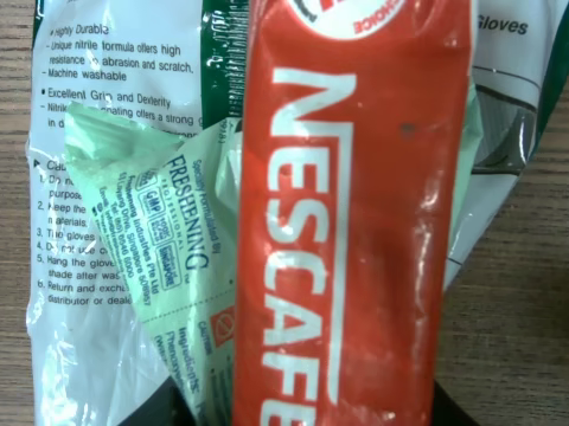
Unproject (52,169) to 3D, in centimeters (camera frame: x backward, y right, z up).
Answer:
(-10.5, -6.2, 1.2)

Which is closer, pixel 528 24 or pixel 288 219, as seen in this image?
pixel 288 219

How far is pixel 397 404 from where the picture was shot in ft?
0.18

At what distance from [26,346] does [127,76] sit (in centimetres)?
9.3

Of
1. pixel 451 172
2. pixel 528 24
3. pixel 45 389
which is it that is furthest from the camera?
pixel 45 389

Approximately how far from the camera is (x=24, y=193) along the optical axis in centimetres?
12.0

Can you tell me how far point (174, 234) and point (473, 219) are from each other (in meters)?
0.07

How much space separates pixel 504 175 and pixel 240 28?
7.8 centimetres

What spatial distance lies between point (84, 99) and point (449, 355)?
126mm

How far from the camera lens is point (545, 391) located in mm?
115

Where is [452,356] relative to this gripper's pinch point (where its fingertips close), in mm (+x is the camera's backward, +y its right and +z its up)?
(-21, 48, -10)

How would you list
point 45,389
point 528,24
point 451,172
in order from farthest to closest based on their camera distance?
point 45,389, point 528,24, point 451,172

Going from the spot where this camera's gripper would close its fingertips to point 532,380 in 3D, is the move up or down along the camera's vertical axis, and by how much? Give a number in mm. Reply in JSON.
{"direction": "down", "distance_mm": 18}

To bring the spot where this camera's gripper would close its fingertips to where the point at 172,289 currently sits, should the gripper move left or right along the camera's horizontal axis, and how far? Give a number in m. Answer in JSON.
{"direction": "left", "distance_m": 0.024}

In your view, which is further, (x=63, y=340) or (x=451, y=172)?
(x=63, y=340)

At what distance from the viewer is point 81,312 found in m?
0.10

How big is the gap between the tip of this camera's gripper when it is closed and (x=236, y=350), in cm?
3.9

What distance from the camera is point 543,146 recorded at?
4.14 inches

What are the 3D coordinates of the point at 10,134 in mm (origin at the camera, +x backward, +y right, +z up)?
(-118, -82, 24)

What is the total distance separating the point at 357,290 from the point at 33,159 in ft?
0.32

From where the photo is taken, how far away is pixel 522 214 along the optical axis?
108 mm

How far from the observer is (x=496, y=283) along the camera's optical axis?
111 millimetres

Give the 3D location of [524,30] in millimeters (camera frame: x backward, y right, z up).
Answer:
(-90, 58, 45)

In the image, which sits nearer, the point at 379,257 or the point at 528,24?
the point at 379,257

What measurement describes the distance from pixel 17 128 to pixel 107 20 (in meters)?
0.05

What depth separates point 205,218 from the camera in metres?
0.07

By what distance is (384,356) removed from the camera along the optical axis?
5.3 centimetres
